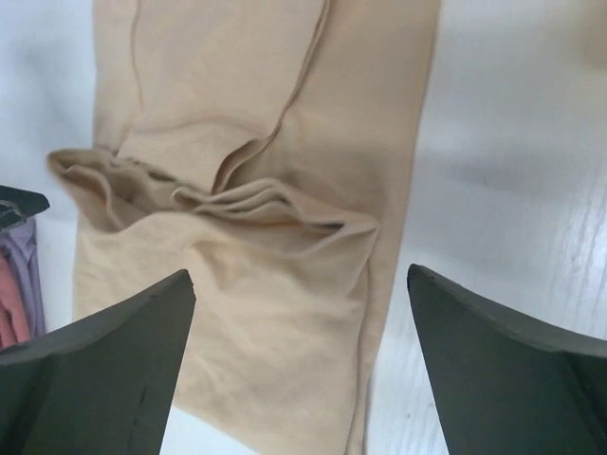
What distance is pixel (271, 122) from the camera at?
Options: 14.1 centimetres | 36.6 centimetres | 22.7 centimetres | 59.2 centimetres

22.7 centimetres

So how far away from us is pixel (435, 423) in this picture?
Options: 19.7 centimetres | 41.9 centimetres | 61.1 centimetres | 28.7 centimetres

19.7 centimetres

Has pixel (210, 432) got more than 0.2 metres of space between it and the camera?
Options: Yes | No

Yes

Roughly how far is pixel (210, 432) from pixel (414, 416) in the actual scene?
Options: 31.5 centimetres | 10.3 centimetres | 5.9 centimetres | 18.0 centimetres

18.0 centimetres

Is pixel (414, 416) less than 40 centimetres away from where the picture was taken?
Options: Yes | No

Yes

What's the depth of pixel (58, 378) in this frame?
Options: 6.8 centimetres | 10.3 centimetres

6.8 centimetres

